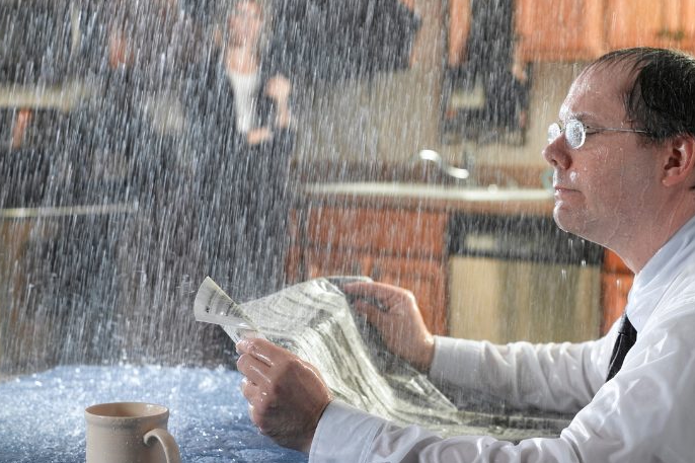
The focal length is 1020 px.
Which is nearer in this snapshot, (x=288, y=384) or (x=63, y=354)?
(x=288, y=384)

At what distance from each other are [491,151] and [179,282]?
1300 mm

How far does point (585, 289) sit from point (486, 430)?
6.61ft

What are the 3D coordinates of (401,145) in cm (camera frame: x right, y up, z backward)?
(22, 35, -417)

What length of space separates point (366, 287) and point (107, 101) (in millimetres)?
2877

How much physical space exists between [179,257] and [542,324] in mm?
1394

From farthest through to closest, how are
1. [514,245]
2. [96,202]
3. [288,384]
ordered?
[96,202]
[514,245]
[288,384]

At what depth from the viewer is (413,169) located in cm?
396

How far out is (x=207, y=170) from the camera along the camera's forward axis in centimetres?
378

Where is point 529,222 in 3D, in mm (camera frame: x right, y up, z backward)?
(581, 29, -3242)

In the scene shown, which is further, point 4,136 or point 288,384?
point 4,136

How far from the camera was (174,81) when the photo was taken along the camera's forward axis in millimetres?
4114

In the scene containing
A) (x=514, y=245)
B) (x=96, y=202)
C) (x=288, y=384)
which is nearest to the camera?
(x=288, y=384)

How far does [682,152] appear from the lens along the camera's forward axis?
114 centimetres

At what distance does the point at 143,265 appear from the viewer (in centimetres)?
384

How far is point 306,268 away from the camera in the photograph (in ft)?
12.3

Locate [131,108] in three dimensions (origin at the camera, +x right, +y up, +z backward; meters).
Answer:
(-0.89, 0.50, -4.19)

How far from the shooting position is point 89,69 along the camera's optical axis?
4.03m

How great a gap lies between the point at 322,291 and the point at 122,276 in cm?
262

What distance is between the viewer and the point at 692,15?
3267mm

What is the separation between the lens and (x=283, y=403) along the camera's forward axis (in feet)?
3.28

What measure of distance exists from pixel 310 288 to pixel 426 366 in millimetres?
228

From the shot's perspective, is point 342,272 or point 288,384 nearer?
point 288,384
